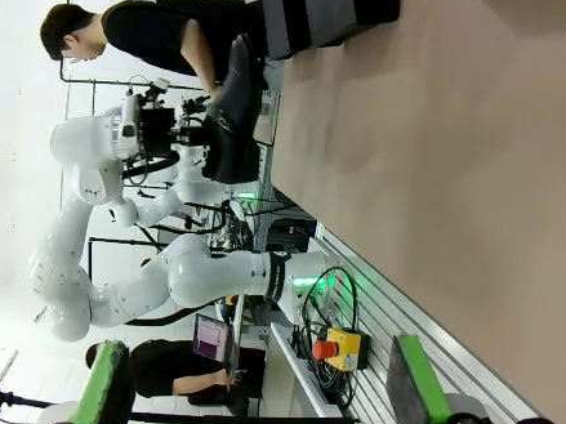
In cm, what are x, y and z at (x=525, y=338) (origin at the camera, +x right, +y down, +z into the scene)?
(19.1, 9.7, 32.4)

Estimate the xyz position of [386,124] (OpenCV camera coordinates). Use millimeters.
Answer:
(141, -118, 617)

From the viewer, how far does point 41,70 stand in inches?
157.25

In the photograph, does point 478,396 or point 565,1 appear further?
point 478,396

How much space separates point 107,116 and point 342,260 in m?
0.610

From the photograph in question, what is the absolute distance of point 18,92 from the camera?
3956 mm

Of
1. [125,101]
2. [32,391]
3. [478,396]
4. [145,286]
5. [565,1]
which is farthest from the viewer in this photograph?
[32,391]

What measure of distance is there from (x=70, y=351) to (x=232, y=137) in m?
3.694

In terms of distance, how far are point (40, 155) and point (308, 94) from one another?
400.6cm

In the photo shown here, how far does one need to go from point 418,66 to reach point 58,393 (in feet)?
11.891

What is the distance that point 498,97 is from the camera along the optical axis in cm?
38.7

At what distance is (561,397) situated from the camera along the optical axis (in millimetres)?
273

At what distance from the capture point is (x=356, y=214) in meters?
0.695

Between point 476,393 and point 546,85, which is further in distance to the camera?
point 476,393

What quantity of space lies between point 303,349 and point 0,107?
4.165 meters

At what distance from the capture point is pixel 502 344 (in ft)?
1.145

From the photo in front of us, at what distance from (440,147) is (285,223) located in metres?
1.819

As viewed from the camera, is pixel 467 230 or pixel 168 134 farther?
pixel 168 134

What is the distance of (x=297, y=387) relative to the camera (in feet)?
3.696

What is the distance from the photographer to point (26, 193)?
419.4cm

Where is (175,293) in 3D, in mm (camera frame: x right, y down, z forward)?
(-249, 190, 1063)

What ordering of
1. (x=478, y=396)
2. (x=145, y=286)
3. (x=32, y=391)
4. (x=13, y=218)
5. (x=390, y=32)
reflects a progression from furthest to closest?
(x=13, y=218) > (x=32, y=391) > (x=145, y=286) > (x=390, y=32) > (x=478, y=396)

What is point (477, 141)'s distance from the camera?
0.415 metres
